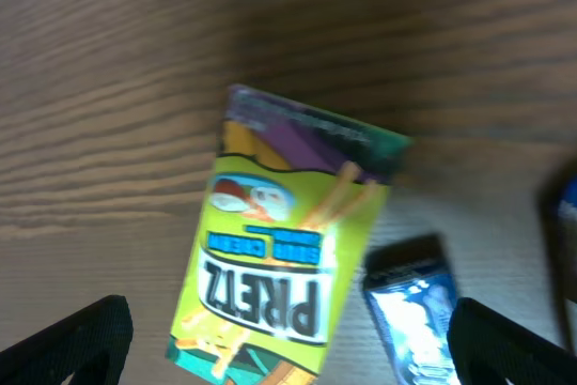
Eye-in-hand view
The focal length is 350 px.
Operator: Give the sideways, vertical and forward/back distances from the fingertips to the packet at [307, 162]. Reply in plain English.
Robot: Should be 0.4 inches to the right, 0.8 inches up and 2.5 inches forward.
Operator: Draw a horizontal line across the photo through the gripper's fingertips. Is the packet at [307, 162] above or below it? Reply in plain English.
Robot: The packet at [307, 162] appears above the gripper's fingertips in the photo.
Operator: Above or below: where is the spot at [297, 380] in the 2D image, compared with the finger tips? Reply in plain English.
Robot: The spot at [297, 380] appears below the finger tips in the 2D image.
